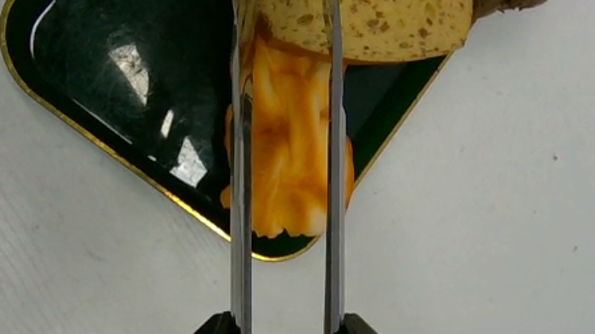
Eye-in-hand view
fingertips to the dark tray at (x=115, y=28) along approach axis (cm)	15.4
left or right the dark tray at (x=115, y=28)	left
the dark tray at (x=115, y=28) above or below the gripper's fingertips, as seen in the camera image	above
